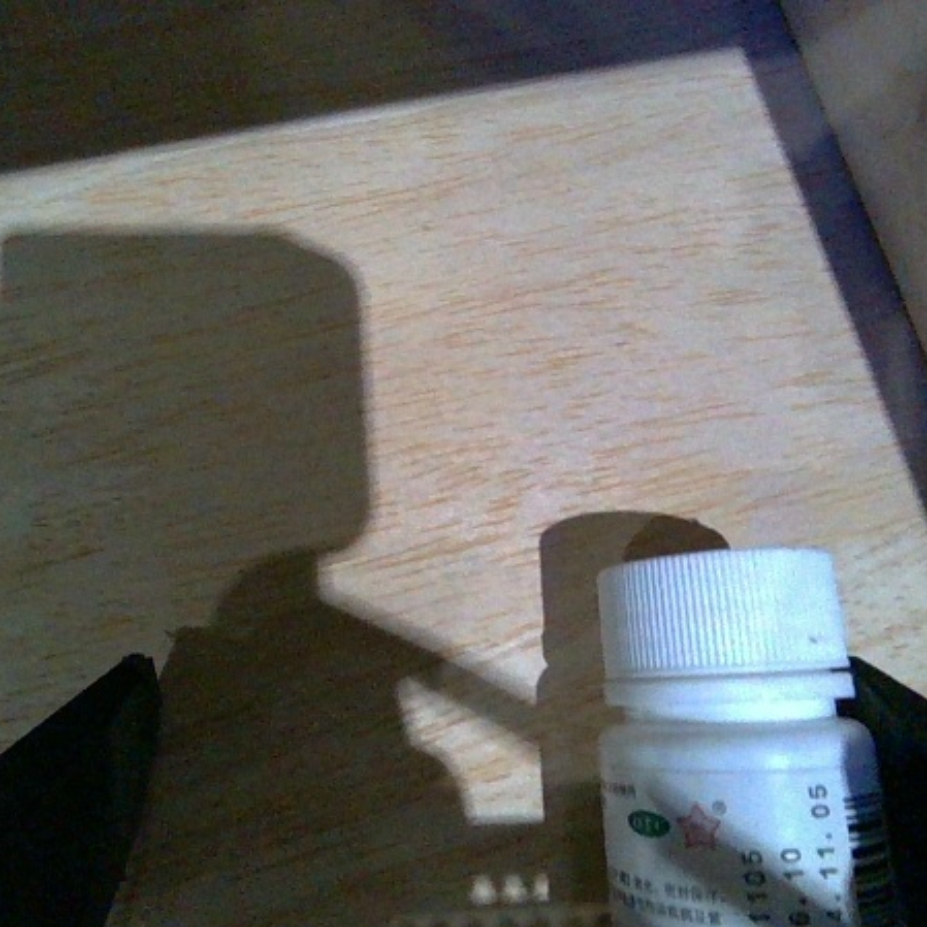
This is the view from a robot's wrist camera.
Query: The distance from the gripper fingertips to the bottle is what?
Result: 3.2 cm
